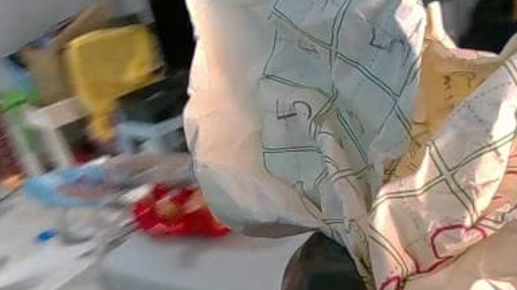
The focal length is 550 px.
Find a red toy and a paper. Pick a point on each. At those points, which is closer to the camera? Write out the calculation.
Red toy: at (168, 212), depth ≈ 89.7 cm
Paper: at (340, 121), depth ≈ 10.3 cm
Depths: 10.3 < 89.7
Answer: paper
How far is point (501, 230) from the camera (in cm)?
6.8
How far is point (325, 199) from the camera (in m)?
0.098
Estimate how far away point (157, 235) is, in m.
0.938
